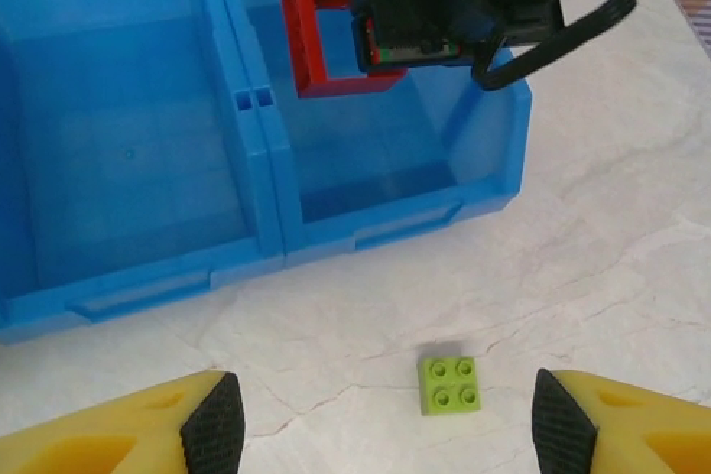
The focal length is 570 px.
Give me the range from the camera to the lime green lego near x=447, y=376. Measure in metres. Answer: Maybe 0.338 metres.
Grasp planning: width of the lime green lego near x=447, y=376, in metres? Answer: Best guess: 0.034 metres.
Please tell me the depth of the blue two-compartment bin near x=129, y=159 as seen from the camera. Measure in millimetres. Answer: It's roughly 378 millimetres from the lens.
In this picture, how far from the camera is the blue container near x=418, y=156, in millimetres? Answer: The depth is 418 millimetres.
